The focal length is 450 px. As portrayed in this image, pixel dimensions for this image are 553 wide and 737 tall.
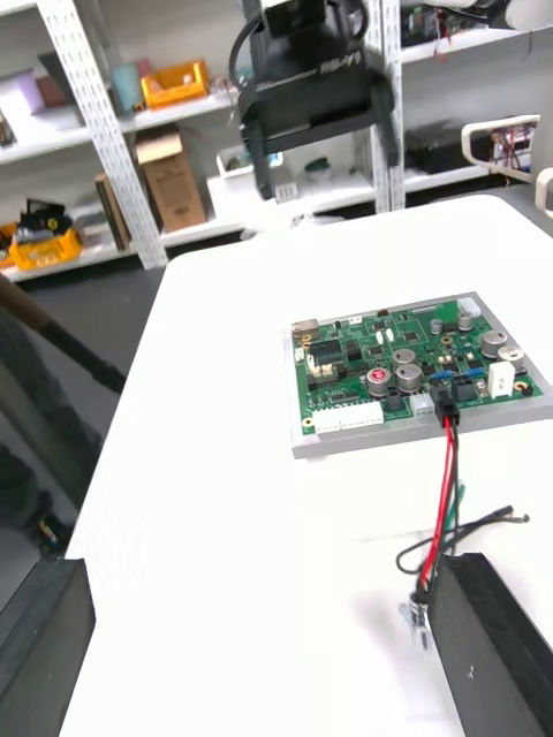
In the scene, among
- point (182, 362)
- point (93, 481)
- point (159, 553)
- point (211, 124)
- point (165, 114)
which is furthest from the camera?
point (211, 124)

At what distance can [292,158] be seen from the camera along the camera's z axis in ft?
9.86

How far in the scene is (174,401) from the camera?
0.65 m

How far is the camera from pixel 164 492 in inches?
20.39

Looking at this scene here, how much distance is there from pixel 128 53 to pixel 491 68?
2139mm

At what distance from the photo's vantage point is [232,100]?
2289 mm

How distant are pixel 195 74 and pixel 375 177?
1.16 meters

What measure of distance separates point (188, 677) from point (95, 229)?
2925 mm

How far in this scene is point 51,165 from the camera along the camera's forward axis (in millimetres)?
2816

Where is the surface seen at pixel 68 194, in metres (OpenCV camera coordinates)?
(-1.333, -1.131, 2.932)

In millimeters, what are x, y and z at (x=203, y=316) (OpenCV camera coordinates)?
(-125, -92, 818)

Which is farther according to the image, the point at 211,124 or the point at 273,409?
the point at 211,124

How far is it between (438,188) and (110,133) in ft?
6.42

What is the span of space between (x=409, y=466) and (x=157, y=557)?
0.27 meters

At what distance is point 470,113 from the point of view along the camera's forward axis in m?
2.86

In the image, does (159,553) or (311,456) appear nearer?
(311,456)

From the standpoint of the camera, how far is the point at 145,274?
288.8 centimetres

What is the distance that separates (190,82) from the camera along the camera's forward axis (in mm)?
2362

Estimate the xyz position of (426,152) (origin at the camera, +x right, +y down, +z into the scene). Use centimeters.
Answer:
(91.7, -127.7, 267.0)

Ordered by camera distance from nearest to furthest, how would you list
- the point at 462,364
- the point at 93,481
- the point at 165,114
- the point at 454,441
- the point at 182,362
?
1. the point at 454,441
2. the point at 462,364
3. the point at 93,481
4. the point at 182,362
5. the point at 165,114

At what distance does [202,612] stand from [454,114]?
10.869 ft

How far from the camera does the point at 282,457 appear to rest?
52.3 centimetres

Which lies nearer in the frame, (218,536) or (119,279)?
(218,536)
